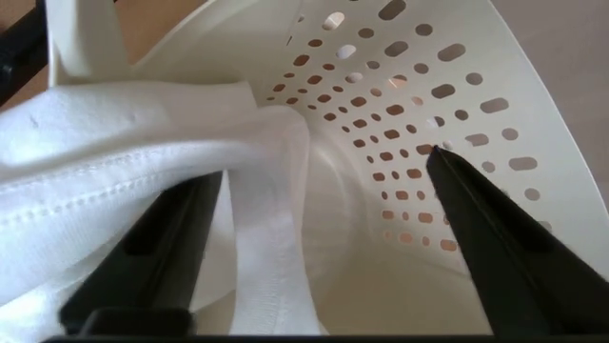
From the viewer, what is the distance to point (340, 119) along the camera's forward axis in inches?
16.53

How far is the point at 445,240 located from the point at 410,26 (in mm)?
244

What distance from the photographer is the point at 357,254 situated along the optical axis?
45.5 cm

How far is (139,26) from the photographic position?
41.7cm

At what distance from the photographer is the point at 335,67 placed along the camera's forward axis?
1.109ft

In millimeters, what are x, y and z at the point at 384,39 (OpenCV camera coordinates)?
(76, -126, 291)

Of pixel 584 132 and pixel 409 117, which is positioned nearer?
pixel 409 117

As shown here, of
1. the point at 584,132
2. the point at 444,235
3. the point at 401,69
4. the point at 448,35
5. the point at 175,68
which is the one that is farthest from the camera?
the point at 584,132

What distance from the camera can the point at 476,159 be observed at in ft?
1.09

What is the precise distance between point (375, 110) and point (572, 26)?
245mm

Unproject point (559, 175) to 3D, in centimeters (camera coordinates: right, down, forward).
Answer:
(23.4, 0.3, 28.2)

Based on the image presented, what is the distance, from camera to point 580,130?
0.45 meters

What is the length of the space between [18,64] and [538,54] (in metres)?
0.63

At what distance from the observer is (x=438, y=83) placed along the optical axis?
309 mm

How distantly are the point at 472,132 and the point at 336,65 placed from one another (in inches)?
6.33

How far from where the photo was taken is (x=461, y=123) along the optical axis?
0.33 metres

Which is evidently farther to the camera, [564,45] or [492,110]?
[564,45]

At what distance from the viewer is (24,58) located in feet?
1.13

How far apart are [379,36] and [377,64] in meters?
0.04

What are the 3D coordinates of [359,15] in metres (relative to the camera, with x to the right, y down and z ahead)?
(0.048, -0.138, 0.270)

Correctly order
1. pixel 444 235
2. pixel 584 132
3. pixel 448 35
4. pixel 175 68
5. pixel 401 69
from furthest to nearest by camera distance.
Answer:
pixel 584 132 > pixel 444 235 > pixel 401 69 > pixel 448 35 > pixel 175 68

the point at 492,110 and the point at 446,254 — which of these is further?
the point at 446,254

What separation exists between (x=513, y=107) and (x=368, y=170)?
0.21m
